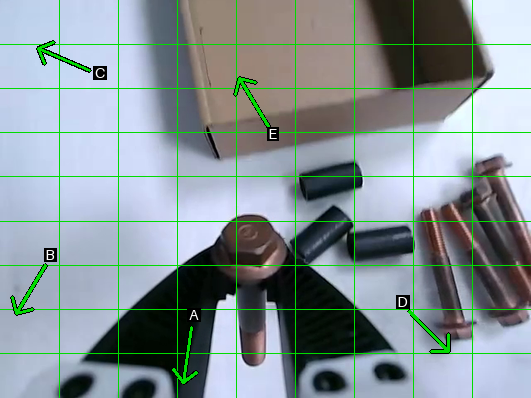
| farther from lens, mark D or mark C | Mark C. |
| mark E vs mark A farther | Mark E. |
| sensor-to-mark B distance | 21.5 centimeters. |
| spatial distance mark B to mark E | 19.7 centimeters. |
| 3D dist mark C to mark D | 32.9 centimeters. |
